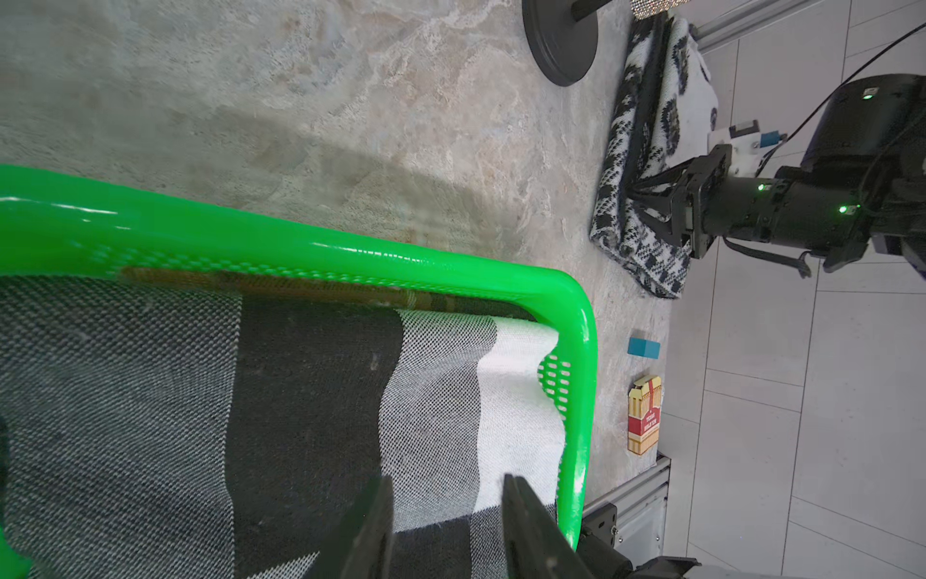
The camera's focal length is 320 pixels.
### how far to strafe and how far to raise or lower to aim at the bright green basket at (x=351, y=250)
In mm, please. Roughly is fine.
Move 49 millimeters left and 37 millimeters up to align with the bright green basket at (x=351, y=250).

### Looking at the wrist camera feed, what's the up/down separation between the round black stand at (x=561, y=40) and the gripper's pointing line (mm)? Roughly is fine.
Go 158 millimeters up.

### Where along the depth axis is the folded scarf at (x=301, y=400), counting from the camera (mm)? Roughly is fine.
Its depth is about 159 millimeters.

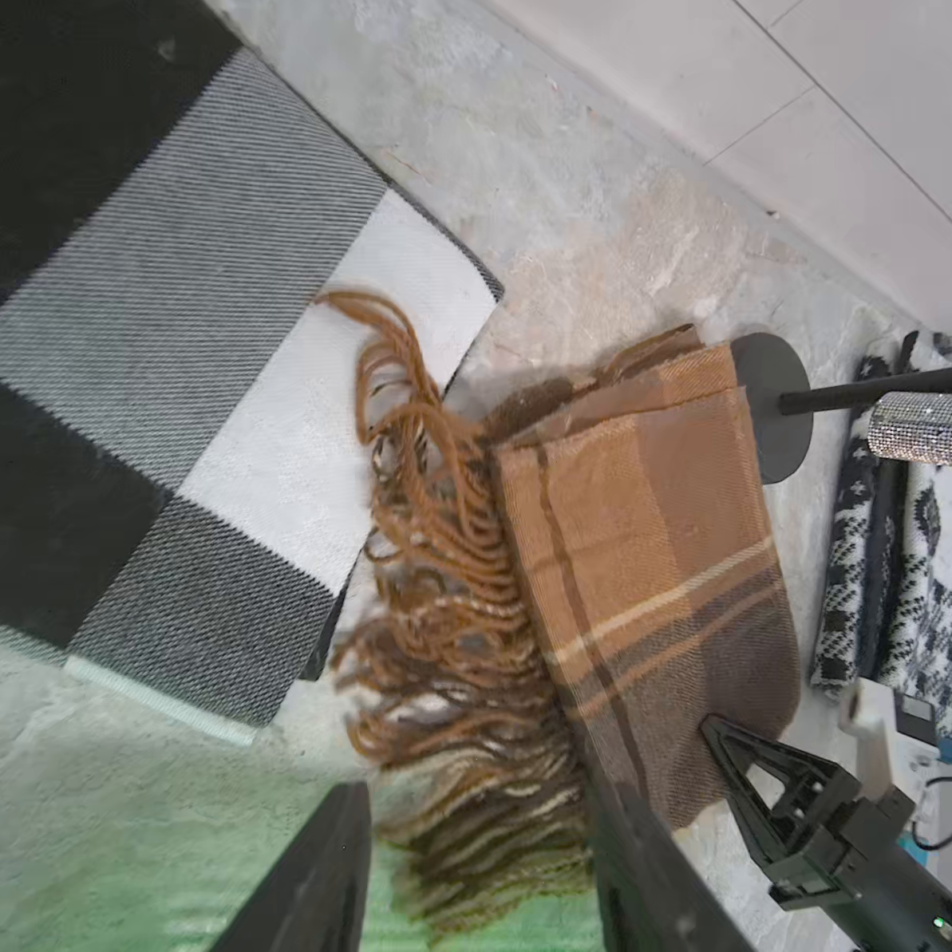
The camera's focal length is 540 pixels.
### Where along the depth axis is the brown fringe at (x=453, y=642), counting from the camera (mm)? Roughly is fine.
Its depth is about 273 millimeters.

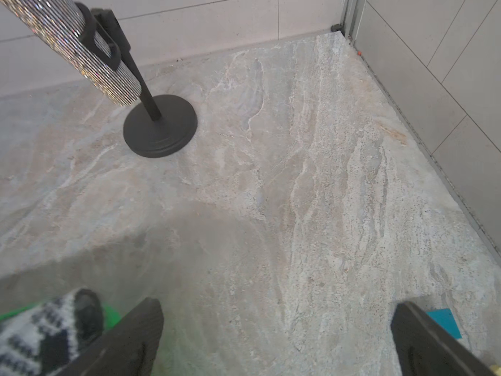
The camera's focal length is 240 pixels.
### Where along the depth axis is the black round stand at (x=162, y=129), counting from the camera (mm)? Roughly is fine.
Its depth is about 379 millimeters.

